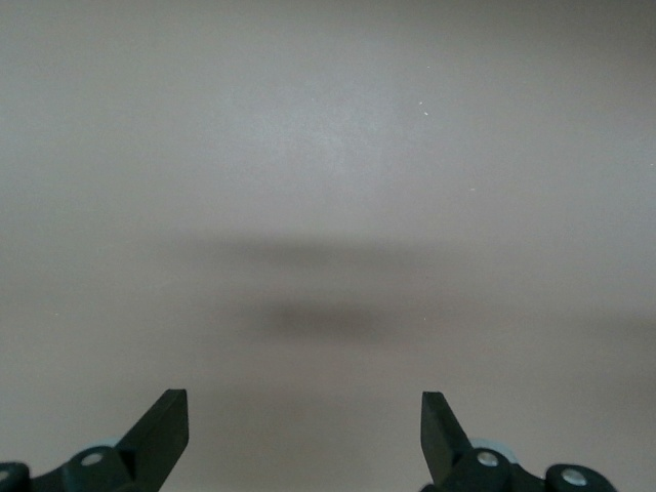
[request] depth from camera for the spot at x=541, y=332
[reply] Estimated at 47.3 cm.
[request] Estimate depth: the spot at x=121, y=422.
[reply] 51.6 cm, roughly.
[request] distance camera the spot at x=487, y=415
[reply] That's 49.0 cm.
[request] Taking 71 cm as the threshold, is the spot at x=414, y=130 beyond it from the camera?
[reply] No
